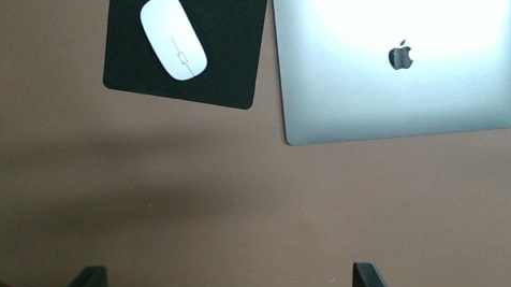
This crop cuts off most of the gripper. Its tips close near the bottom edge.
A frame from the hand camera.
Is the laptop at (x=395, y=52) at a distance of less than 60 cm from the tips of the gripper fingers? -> yep
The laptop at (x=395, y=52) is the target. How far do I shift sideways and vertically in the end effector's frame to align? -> right 18.2 cm, up 11.1 cm
